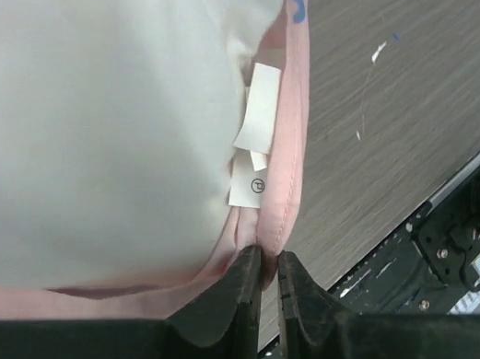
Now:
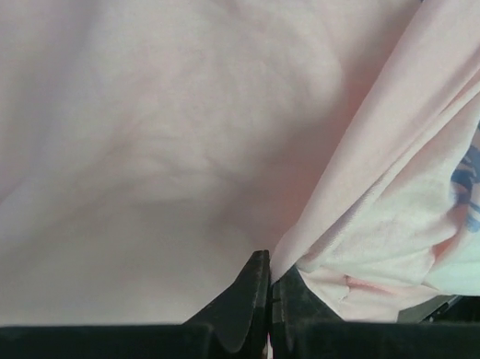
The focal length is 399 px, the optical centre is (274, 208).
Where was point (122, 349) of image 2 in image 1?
on the gripper
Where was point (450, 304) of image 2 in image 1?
[435, 202]
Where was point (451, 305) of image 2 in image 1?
[437, 203]
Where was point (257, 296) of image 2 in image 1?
on the gripper
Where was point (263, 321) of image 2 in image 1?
on the gripper
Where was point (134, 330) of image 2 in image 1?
on the gripper
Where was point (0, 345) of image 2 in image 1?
on the gripper
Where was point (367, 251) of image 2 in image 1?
out of view
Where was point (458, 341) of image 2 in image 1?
on the gripper
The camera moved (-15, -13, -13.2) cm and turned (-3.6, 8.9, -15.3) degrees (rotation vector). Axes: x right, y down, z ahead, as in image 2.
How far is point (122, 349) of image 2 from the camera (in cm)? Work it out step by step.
Same point in image 1: it moves with the camera, so can't triangulate
Depth ~ 3.3 cm
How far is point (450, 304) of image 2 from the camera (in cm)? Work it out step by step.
Same point in image 1: (435, 202)
Lens distortion: small
Without the rotation = (435, 202) rotated by (3.6, -8.9, 15.3) degrees = (367, 211)
Shift in y = 211 - 304 = -93 px
Pixels from centre = 211 - 208 = 3 px
Depth = (focal length * move down - pixels from centre * move ahead) / shift = (399 * (-13) - 3 * (-13.2)) / (-93) = (-5187 - (-39.6)) / (-93) = -5147.4 / (-93) = 55.3 cm
